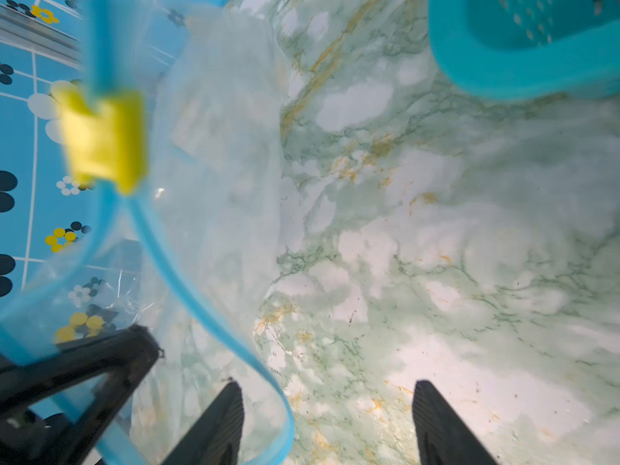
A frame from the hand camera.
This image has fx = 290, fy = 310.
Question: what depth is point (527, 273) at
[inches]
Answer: around 6.5 inches

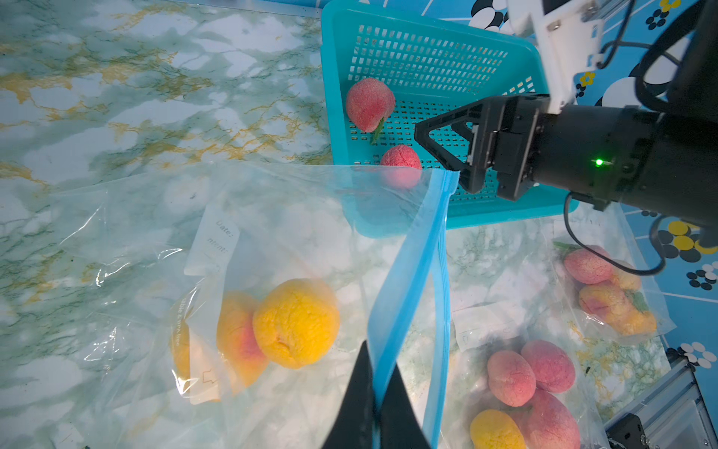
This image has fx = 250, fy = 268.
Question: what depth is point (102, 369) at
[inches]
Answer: around 9.5 inches

